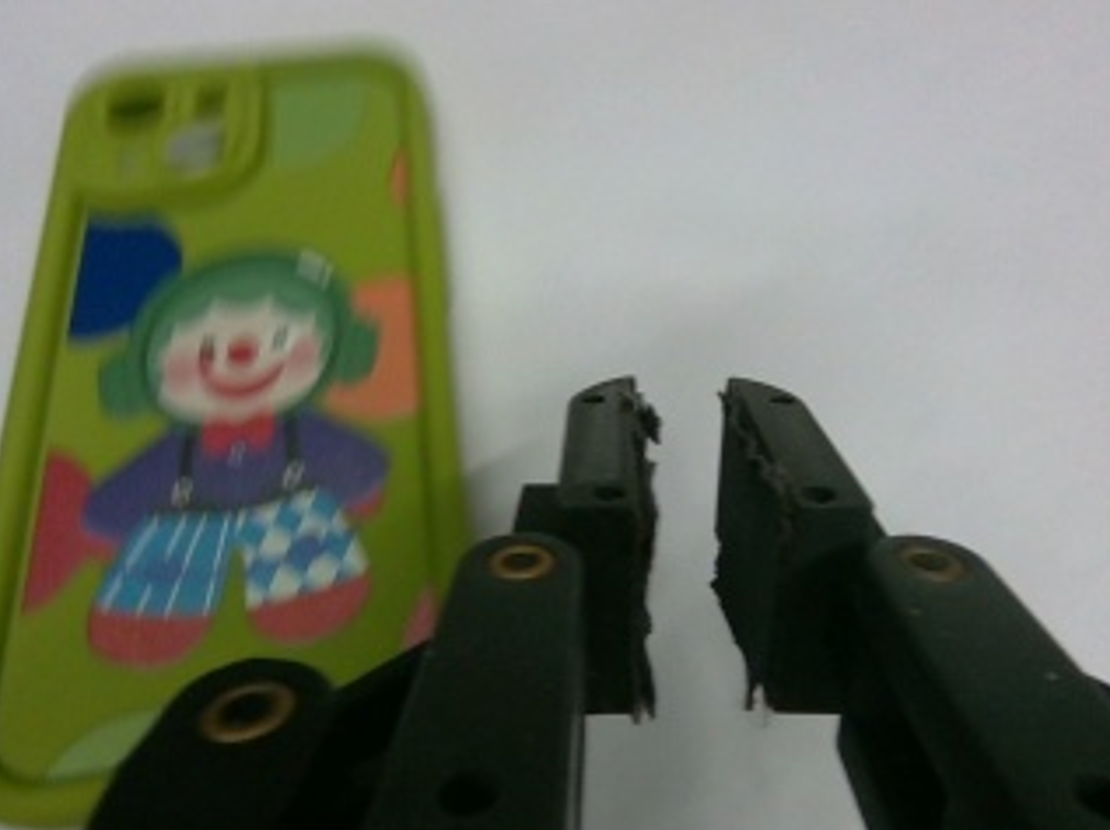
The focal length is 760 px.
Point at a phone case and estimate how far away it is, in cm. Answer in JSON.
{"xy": [225, 516], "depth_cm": 12.2}
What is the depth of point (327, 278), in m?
0.143
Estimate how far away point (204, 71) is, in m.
0.163
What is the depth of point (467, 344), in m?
0.150
